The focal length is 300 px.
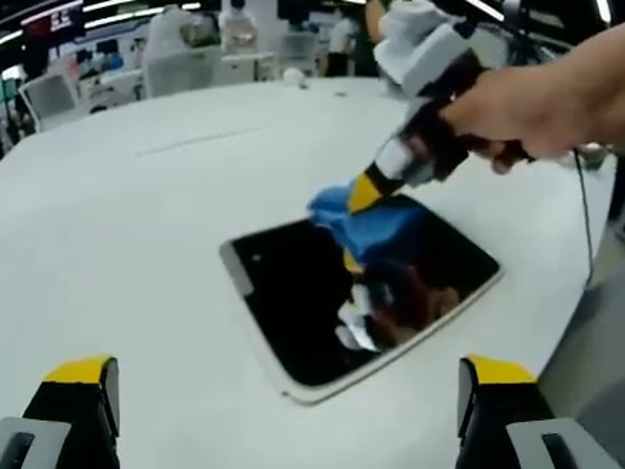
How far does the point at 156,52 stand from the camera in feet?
5.924

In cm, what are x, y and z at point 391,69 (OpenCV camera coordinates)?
(6.5, -12.8, 20.8)

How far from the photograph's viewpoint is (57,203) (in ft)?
1.072

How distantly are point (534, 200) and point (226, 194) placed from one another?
18.46 inches

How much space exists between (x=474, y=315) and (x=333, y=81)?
1181 mm

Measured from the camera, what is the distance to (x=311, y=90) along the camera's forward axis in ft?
3.117

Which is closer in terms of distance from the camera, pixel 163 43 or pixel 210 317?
pixel 210 317

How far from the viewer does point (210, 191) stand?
35.5 centimetres

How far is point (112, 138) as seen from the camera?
0.554 meters

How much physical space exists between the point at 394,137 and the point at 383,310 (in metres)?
0.130

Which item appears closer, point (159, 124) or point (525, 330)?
point (525, 330)

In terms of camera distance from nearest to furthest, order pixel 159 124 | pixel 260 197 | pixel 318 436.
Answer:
pixel 318 436, pixel 260 197, pixel 159 124

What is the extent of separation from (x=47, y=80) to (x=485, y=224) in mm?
2226

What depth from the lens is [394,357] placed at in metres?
0.188

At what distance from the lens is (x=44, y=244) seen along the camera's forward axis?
252 millimetres

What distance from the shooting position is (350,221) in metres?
0.286

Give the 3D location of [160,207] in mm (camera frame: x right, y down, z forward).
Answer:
(-178, -32, 325)

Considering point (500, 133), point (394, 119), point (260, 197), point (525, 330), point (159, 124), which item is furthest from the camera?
point (394, 119)

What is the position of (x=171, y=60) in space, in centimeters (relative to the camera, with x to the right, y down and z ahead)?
(-78.2, -100.3, 139.9)

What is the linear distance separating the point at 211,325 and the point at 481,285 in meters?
0.226

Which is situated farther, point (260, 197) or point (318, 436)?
point (260, 197)

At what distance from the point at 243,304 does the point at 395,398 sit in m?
0.127

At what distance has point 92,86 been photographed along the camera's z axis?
1895 mm
